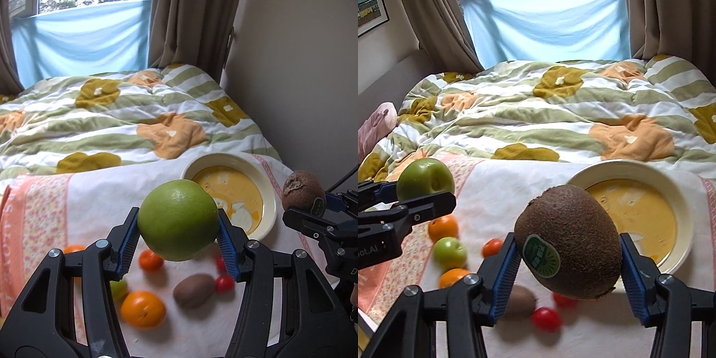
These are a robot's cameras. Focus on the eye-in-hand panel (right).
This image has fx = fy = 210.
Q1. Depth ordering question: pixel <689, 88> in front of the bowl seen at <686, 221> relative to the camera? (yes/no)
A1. No

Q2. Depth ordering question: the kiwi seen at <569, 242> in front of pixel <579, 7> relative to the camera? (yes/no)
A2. Yes

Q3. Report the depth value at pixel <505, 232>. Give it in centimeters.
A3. 32.5cm

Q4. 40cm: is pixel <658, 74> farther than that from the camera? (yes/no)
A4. Yes

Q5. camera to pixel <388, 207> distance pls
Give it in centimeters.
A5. 30.2cm

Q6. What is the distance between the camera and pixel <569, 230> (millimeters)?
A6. 90mm

